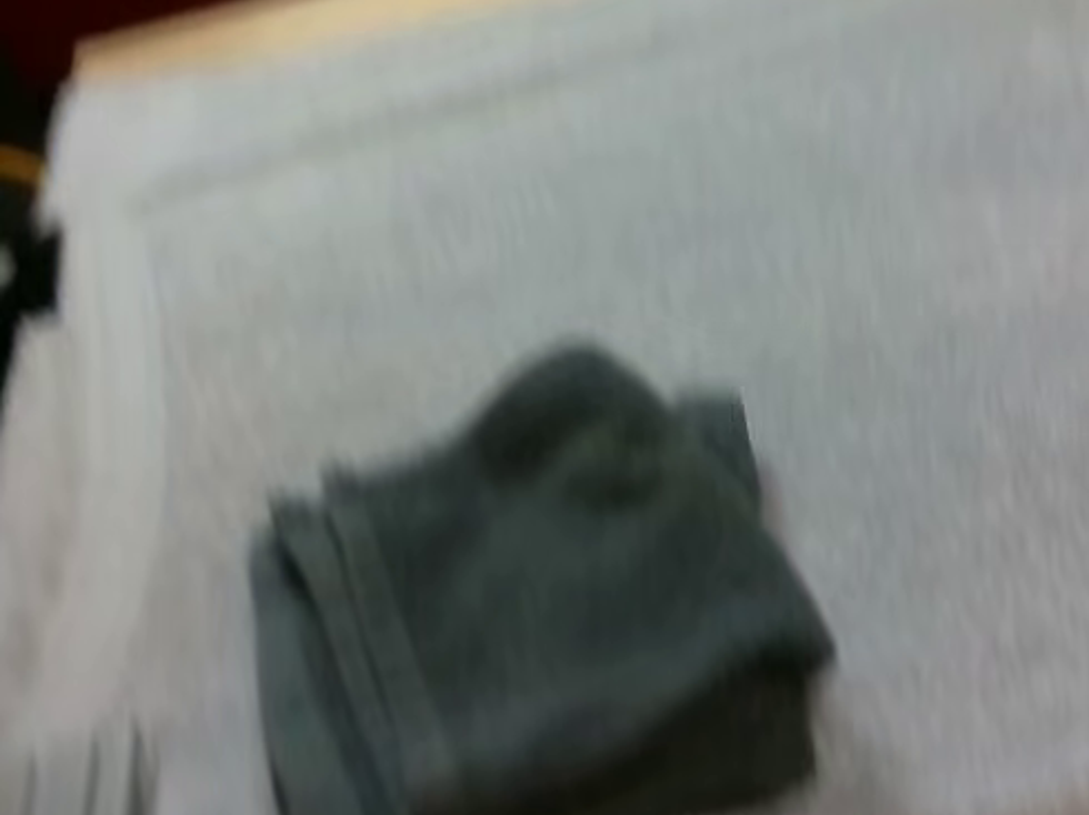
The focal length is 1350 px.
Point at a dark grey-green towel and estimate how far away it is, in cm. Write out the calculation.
Pixel: (541, 634)
Edges: (261, 676), (778, 546)
Size in pixels = √((778 − 261)² + (676 − 546)²) = 533 px
Physical size ≈ 14.4 cm
Depth = focal length × physical size ÷ size in pixels = 1350 × 14.4 ÷ 533 = 36.5 cm
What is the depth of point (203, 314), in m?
0.478
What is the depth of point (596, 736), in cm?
34.2
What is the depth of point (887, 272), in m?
0.450
